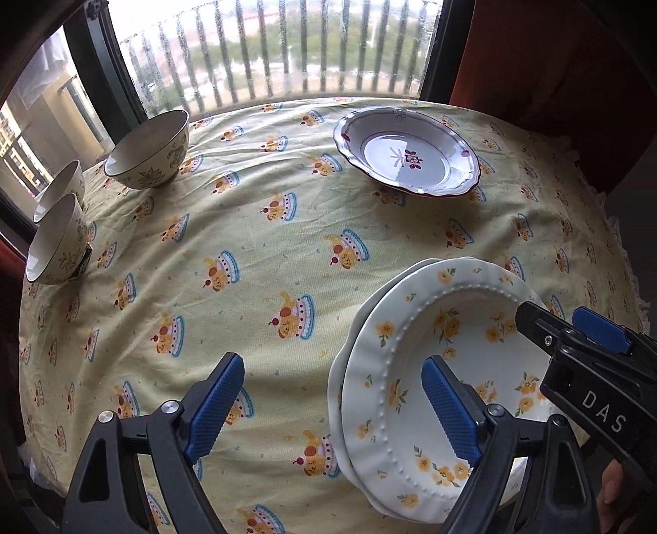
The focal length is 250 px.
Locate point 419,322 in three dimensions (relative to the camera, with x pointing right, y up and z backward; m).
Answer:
(0.062, -0.024, -0.167)

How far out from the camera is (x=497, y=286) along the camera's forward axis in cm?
17.4

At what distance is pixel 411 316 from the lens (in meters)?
0.16

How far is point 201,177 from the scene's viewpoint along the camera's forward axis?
26.4 cm

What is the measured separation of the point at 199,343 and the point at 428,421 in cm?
19.4

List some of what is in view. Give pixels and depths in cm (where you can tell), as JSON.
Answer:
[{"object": "railing", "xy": [267, 54]}, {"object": "purple-rimmed plate", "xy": [406, 153], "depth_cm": 27.8}]

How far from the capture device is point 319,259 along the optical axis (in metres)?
0.22

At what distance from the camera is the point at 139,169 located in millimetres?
192

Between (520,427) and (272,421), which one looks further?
(272,421)

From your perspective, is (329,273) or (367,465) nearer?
(367,465)

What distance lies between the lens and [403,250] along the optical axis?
9.00 inches

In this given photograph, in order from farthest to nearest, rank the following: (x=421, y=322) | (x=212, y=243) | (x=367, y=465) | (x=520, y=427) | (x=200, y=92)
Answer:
(x=200, y=92) > (x=212, y=243) > (x=421, y=322) > (x=367, y=465) > (x=520, y=427)

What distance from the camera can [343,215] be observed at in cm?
24.2

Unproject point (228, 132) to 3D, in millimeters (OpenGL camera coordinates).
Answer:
(-152, 228, -300)

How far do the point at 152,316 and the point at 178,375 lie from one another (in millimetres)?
64

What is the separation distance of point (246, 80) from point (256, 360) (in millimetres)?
2113

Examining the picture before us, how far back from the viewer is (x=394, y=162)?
0.27 m

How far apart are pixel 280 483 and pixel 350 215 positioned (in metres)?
0.25
